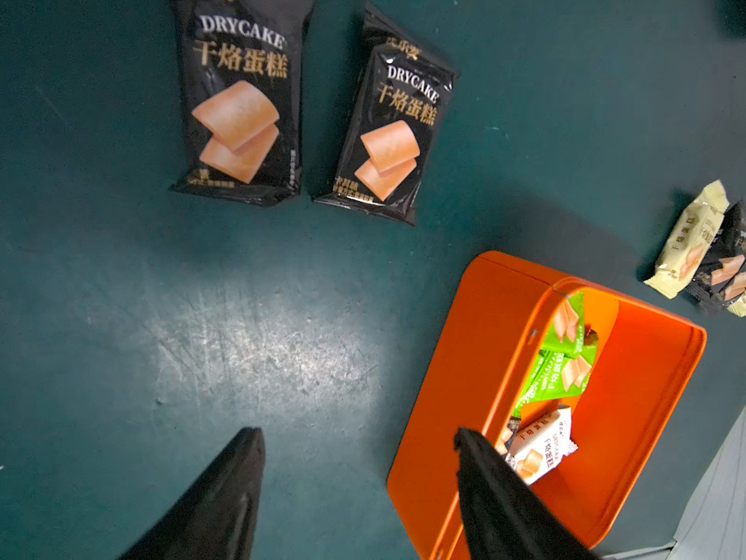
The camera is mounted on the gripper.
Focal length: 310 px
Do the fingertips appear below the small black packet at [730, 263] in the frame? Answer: yes
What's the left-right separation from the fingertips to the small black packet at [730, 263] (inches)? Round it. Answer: 13 inches right
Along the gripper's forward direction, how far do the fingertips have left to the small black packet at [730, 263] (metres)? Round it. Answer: ~0.19 metres
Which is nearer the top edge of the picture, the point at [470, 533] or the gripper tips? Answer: the gripper tips
